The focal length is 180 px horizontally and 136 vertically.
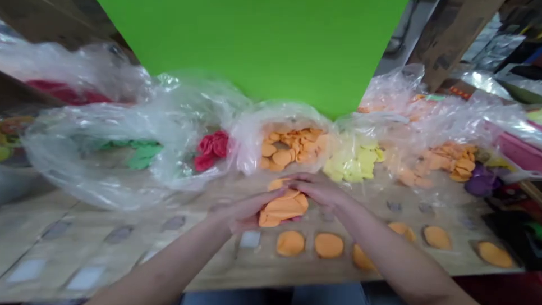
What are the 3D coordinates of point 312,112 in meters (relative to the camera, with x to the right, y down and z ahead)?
(0.110, -0.143, 0.462)

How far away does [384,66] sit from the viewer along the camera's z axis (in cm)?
103.0

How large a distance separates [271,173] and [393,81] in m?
0.657

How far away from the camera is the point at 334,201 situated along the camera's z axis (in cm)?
27.7

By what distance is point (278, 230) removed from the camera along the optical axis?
15.73 inches

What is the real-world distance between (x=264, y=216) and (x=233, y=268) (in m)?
0.180

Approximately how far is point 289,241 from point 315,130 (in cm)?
44.2

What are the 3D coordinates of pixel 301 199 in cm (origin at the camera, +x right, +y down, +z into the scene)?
(5.3, 10.9, 30.3)

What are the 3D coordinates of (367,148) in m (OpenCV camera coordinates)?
(0.322, -0.021, 0.540)

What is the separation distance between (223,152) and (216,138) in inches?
2.26

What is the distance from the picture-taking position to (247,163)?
472mm

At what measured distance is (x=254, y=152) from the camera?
46.2cm

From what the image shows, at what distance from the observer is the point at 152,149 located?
0.619 metres

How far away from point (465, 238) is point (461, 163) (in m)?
0.316

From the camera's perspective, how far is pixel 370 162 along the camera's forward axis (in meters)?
0.519

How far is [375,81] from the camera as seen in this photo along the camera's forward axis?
0.593 meters

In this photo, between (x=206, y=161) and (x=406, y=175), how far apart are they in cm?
59.1

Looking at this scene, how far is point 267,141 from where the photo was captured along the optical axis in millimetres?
600
